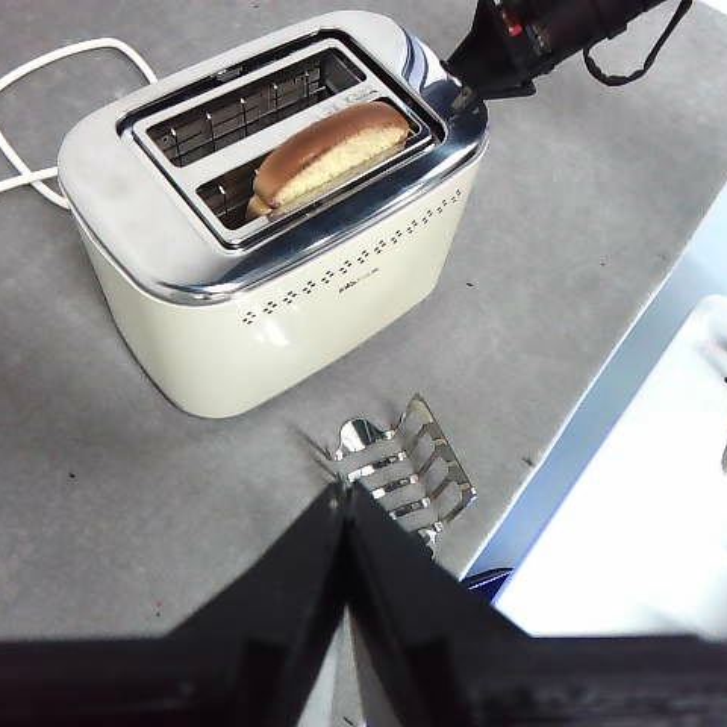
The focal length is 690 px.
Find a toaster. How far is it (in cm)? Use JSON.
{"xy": [230, 306], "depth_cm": 36.4}
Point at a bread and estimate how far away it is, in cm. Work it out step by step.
Location: (344, 143)
Opposite edges: (306, 129), (334, 183)
Apparent span = √((334 - 306)² + (183 - 129)²) = 61 px
Actual span ≈ 3.7 cm
Depth = focal length · actual span / apparent span = 690 · 3.7 / 61 = 41.9 cm
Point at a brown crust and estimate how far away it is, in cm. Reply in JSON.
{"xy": [297, 152], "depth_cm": 39.2}
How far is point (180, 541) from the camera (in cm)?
46.8
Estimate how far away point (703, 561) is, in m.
0.498
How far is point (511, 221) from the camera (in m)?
0.625
